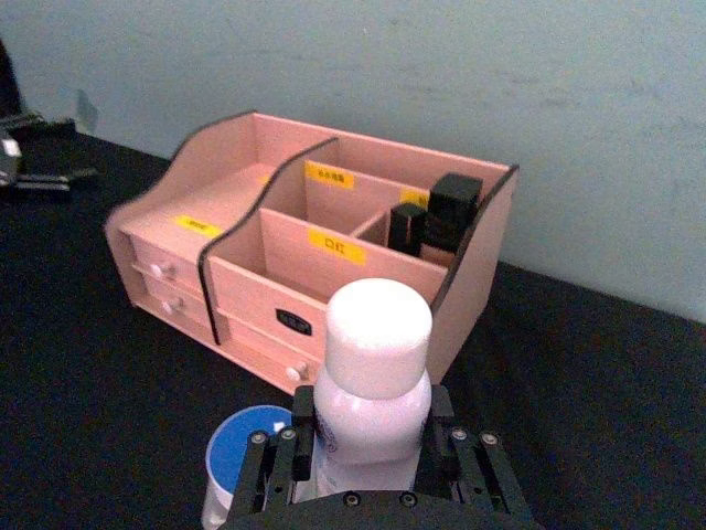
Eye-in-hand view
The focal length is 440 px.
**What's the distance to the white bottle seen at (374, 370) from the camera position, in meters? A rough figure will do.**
~0.13m

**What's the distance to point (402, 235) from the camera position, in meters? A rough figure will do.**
~0.31m

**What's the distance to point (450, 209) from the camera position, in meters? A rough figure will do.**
~0.27m

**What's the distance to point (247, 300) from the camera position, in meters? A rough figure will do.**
~0.31m

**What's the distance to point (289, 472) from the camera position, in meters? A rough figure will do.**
~0.12m

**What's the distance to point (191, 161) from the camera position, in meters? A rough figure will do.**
~0.41m

